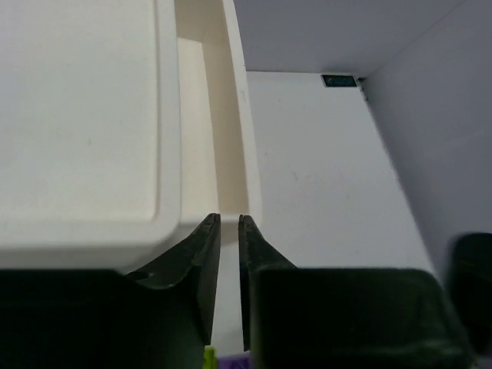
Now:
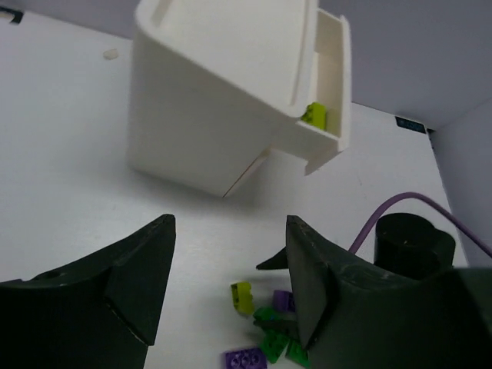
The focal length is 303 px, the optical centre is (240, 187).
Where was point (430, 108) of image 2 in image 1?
[357, 58]
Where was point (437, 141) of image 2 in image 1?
[370, 91]
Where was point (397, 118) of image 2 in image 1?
[324, 76]
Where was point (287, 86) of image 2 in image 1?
[144, 173]
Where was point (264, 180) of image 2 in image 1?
hidden
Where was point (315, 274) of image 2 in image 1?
on the gripper
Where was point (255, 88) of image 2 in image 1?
[72, 231]
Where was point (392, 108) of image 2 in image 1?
[316, 66]
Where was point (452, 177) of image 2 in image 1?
[390, 130]
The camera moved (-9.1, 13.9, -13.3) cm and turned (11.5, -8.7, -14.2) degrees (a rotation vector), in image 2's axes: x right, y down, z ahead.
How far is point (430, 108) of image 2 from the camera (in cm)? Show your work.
Match in image 1: (357, 58)
Lens distortion: small
With the camera's turn undone = (357, 58) rotated by (-11.5, 8.7, 14.2) degrees = (427, 156)
Shift in y = 156 - 108 = 48 px
Pixels from centre = 156 - 187 = -31 px
Depth = (focal length × move down - pixels from centre × move ahead) / shift = (303 × 13.9 - (-31) × (-13.3)) / 48 = (4211.7 - 412.3) / 48 = 3799.4 / 48 = 79.2 cm
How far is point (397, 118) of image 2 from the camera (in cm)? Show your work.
Match in image 1: (324, 76)
Lens distortion: small
With the camera's turn undone = (324, 76) rotated by (-11.5, 8.7, 14.2) degrees = (389, 166)
Shift in y = 166 - 118 = 48 px
Pixels from centre = 166 - 187 = -21 px
Depth = (focal length × move down - pixels from centre × move ahead) / shift = (303 × 13.9 - (-21) × (-13.3)) / 48 = (4211.7 - 279.3) / 48 = 3932.4 / 48 = 81.9 cm
